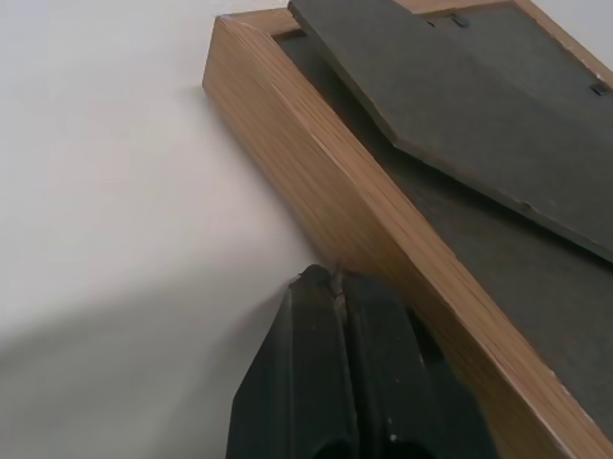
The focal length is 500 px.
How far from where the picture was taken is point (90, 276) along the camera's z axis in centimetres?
9.4

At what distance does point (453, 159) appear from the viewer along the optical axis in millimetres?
101

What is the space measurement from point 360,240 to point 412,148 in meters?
0.022

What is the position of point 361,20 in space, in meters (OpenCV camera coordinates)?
(0.013, -0.050, 0.122)

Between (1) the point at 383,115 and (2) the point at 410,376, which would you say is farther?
(1) the point at 383,115

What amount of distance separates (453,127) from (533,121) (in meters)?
0.033

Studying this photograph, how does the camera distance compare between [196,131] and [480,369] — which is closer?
[480,369]

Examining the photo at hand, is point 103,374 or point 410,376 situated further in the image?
point 103,374

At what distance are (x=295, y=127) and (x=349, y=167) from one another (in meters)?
0.015

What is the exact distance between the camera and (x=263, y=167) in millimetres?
113

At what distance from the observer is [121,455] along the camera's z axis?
80 mm

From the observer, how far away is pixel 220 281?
103 millimetres

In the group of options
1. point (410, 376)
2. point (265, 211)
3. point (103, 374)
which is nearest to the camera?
point (410, 376)

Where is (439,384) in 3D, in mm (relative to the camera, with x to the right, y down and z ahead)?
(18, 21, 68)

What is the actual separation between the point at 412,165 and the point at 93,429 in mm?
79

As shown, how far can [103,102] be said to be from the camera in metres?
0.116

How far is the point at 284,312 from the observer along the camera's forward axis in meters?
0.077

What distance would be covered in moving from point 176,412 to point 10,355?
30mm

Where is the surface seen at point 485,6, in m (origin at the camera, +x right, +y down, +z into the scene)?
(0.065, -0.081, 0.184)

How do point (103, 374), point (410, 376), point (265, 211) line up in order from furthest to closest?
point (265, 211), point (103, 374), point (410, 376)

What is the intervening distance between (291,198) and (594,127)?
0.369 feet

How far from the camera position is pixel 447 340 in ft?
0.288

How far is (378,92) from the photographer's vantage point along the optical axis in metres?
0.106
